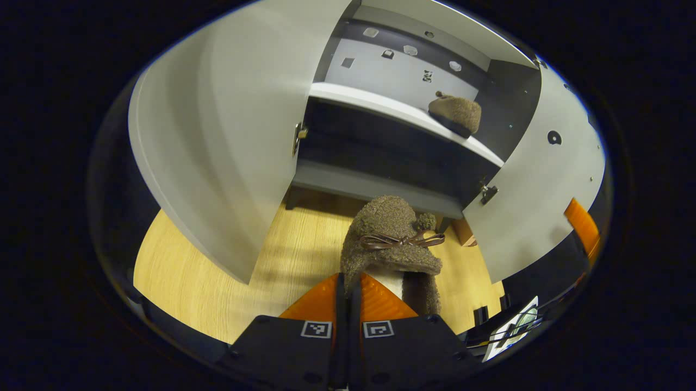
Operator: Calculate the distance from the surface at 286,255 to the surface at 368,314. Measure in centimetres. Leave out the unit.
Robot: 33.4
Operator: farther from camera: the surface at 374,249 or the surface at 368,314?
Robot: surface at 374,249
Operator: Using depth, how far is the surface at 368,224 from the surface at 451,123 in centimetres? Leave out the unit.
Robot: 27.7
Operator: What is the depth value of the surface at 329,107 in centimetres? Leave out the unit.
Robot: 50.8
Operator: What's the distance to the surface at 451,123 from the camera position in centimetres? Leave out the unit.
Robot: 26.0
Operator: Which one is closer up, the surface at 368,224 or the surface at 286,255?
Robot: surface at 368,224
